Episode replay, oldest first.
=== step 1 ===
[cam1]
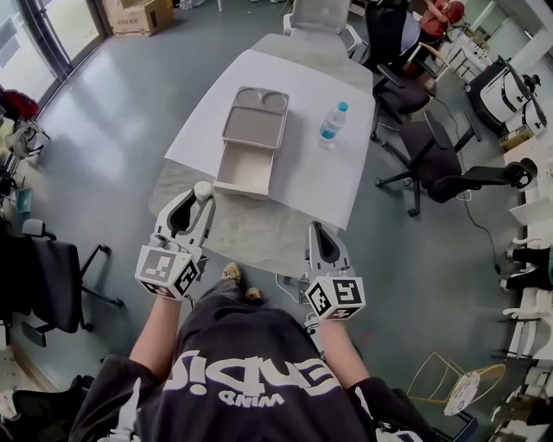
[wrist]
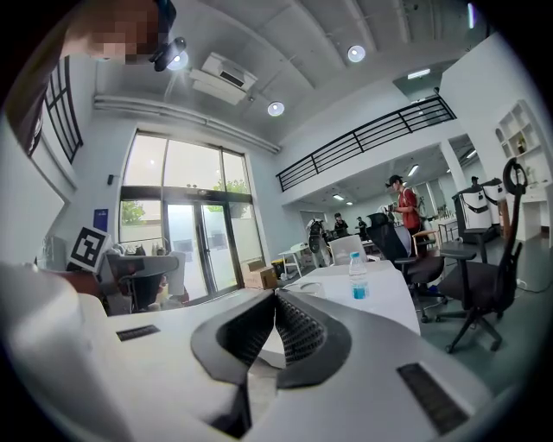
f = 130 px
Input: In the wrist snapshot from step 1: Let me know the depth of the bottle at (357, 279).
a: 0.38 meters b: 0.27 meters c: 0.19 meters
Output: a
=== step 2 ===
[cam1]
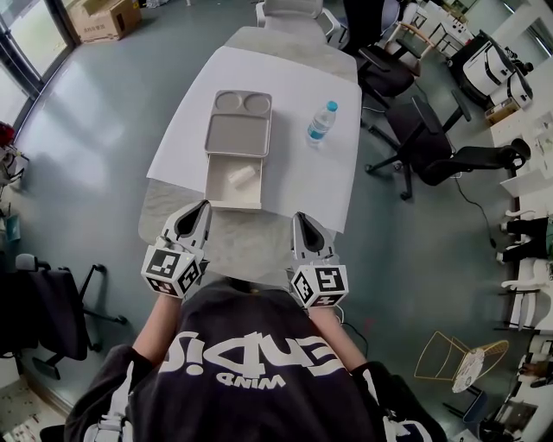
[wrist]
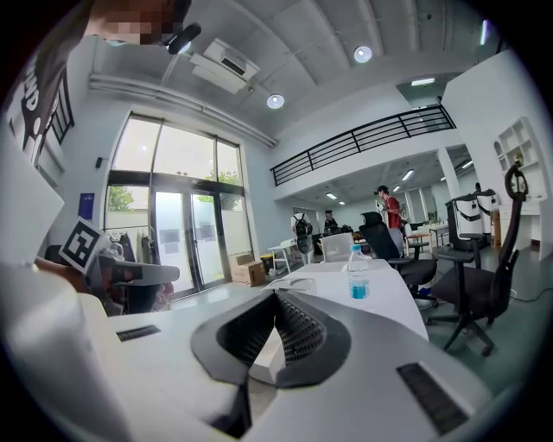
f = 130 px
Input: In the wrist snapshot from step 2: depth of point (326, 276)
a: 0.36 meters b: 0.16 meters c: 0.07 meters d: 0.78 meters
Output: d
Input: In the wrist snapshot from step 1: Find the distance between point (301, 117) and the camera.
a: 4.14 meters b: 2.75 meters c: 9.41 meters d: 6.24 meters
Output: a
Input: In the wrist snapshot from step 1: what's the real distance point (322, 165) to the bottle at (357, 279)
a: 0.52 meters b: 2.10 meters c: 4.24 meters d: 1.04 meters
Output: c
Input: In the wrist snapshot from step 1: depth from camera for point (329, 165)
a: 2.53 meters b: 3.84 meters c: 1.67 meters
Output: b
